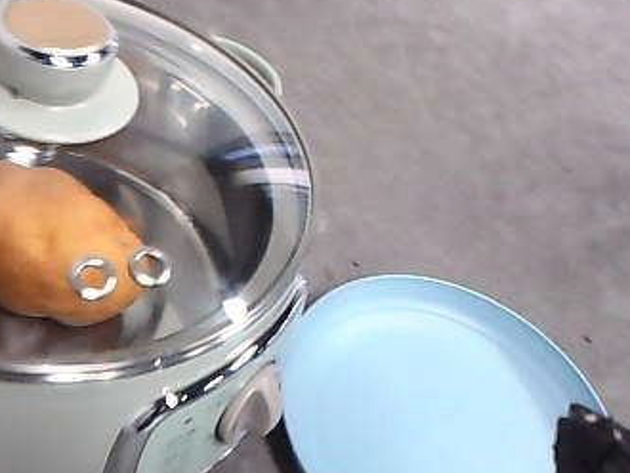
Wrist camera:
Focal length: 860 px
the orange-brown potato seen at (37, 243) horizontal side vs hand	Left
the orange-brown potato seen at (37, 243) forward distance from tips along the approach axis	24.0 cm
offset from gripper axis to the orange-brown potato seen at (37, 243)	Left 10.1 cm, down 5.2 cm
